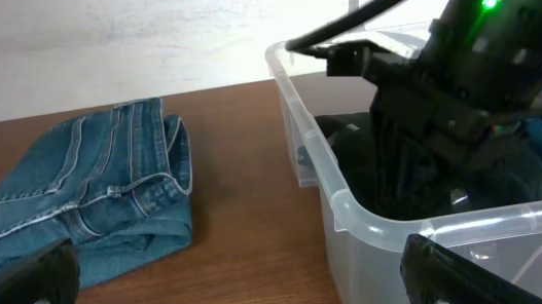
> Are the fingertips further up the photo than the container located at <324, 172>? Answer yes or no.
No.
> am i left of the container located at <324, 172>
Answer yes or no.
Yes.
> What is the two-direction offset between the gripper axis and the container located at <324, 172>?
Shift 44 mm to the right and 24 mm down.
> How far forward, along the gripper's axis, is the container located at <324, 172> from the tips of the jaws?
82 mm or so.
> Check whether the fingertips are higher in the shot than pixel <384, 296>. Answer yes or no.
Yes.
